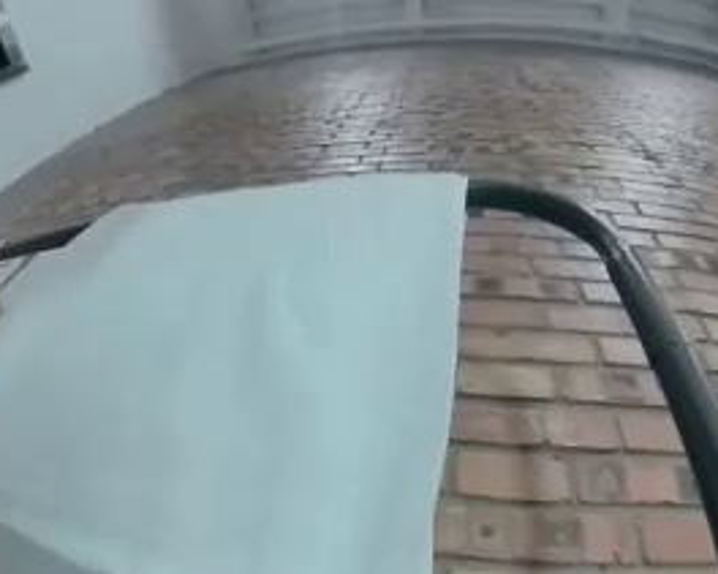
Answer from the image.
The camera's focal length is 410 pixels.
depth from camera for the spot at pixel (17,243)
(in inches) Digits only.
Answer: 20.0
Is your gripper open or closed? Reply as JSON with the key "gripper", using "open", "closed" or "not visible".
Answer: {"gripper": "not visible"}
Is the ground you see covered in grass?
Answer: No, the ground is paved with bricks.
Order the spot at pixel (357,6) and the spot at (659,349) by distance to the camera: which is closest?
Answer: spot at (659,349)
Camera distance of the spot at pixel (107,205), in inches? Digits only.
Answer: 44.9
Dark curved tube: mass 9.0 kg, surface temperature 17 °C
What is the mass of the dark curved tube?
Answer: 9.0 kg
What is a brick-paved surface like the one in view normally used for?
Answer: Walking or driving on
